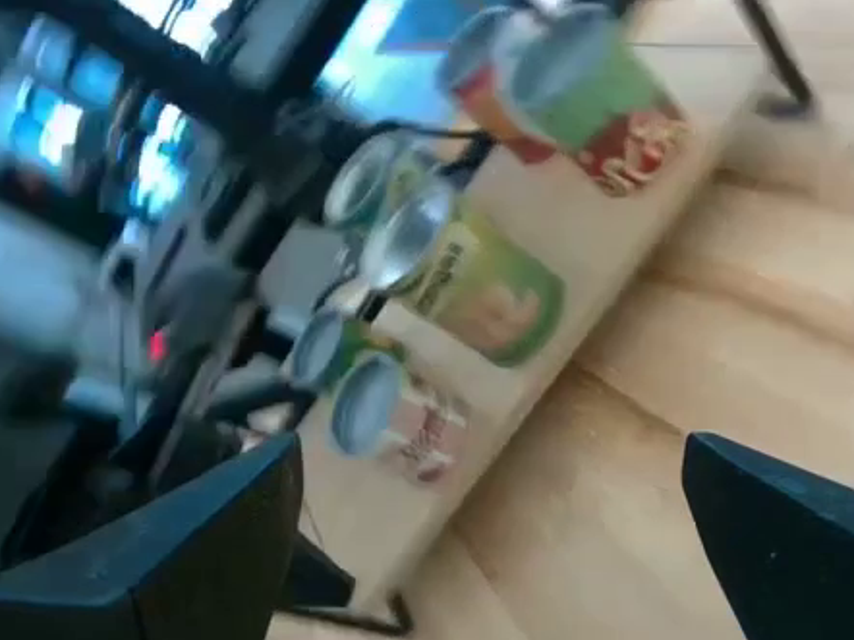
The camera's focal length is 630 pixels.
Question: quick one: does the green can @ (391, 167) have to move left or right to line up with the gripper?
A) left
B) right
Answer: B) right

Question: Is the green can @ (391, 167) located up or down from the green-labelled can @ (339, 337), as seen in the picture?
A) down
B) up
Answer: B) up

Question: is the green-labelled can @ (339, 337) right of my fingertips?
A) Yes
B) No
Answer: B) No

